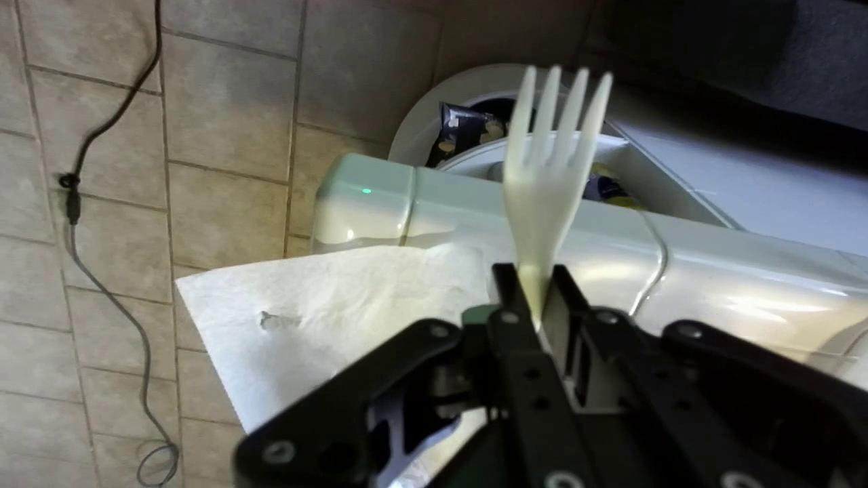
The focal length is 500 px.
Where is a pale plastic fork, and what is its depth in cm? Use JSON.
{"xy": [546, 189], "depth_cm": 16.7}
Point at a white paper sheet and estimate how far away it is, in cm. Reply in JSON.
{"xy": [326, 298], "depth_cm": 30.2}
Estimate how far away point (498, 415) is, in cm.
10.2
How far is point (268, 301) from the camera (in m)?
0.301
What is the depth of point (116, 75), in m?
1.169
